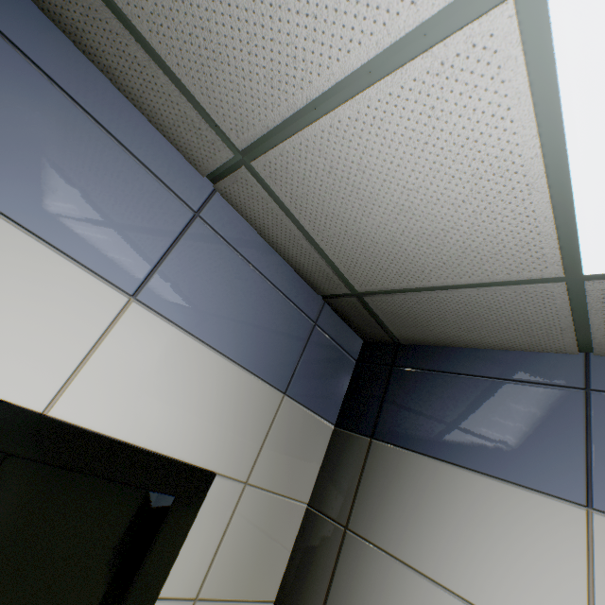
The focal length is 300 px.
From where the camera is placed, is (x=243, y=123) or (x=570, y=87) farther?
(x=243, y=123)

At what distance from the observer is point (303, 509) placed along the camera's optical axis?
6.22 feet

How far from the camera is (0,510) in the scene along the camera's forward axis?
1.05 metres

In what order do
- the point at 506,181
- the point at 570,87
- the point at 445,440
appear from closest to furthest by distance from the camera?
the point at 570,87
the point at 506,181
the point at 445,440

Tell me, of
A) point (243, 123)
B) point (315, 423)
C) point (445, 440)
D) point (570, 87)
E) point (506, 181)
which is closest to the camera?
point (570, 87)

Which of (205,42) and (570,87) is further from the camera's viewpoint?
(205,42)

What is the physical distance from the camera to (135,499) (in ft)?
4.39

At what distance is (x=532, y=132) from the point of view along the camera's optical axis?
32.1 inches

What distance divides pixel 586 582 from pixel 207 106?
225 cm

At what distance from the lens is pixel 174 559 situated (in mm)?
1305

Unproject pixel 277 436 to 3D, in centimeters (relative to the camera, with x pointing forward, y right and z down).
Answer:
(177, -15, 78)

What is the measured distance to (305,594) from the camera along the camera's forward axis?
1632 millimetres

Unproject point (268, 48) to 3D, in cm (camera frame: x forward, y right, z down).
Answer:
(90, -10, -75)

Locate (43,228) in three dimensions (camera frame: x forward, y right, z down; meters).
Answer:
(1.07, -0.92, -0.26)

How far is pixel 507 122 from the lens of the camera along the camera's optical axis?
32.2 inches

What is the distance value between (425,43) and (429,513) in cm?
189

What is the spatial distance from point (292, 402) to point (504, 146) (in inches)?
62.6

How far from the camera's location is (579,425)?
1.36 metres

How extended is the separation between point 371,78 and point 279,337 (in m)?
1.31

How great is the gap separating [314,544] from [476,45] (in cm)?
229

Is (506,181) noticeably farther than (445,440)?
No

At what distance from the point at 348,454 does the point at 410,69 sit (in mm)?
1960

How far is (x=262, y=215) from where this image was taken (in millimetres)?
1571
